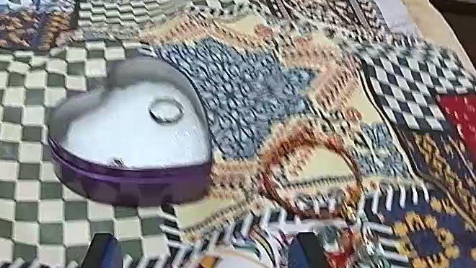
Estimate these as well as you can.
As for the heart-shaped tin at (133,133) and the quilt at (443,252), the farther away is the heart-shaped tin.
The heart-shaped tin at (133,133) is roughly 9.7 cm across.
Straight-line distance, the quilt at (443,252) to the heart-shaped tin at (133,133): 19.6 cm.
